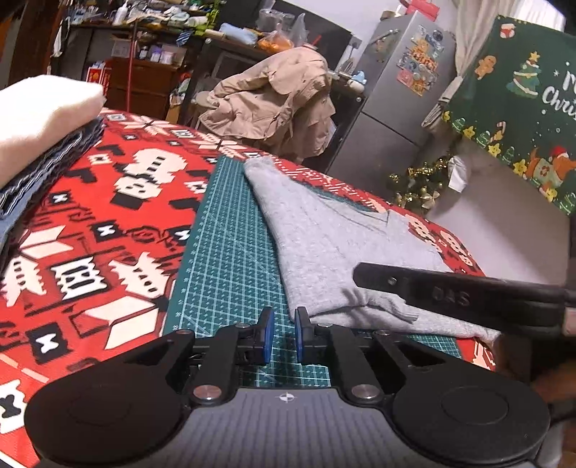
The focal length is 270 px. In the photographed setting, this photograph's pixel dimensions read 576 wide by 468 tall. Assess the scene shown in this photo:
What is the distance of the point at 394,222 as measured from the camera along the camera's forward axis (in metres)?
0.412

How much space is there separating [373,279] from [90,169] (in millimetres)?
292

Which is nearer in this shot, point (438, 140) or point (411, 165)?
point (438, 140)

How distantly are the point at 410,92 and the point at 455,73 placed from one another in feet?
1.243

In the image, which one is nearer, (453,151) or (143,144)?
(143,144)

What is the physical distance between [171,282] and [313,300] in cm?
10.6

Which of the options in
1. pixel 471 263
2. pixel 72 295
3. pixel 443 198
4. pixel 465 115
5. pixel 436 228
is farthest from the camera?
pixel 443 198

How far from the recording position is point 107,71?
46.26 inches

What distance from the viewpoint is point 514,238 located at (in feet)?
2.878

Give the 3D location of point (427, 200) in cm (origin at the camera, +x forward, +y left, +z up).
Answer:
(138.2, -81.3, 29.5)

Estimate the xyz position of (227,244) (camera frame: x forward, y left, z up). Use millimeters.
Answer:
(227, 51, 6)

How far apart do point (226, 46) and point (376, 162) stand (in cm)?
115.0

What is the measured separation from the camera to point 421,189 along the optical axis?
1371mm

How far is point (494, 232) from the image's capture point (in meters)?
1.000

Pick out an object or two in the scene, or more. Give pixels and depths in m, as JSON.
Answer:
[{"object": "grey fridge", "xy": [396, 90], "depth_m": 1.267}, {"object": "grey shirt", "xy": [324, 245], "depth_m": 0.260}, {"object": "green cutting mat", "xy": [223, 252], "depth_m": 0.217}, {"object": "beige coat", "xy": [274, 108], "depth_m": 0.891}, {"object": "red patterned tablecloth", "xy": [90, 216], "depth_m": 0.178}]

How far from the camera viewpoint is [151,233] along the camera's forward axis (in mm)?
198

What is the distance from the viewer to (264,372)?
151 millimetres

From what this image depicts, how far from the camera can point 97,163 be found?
0.230 m
